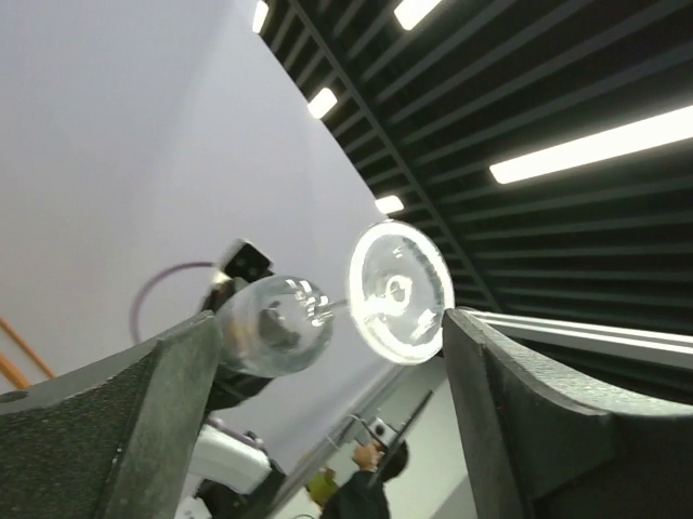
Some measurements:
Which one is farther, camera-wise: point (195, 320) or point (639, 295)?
Point (639, 295)
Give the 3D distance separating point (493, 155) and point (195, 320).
7.9 feet
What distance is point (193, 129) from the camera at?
2.7 feet
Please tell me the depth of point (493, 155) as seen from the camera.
7.6 feet
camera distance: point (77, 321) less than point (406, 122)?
Yep
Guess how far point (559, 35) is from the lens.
5.4 feet
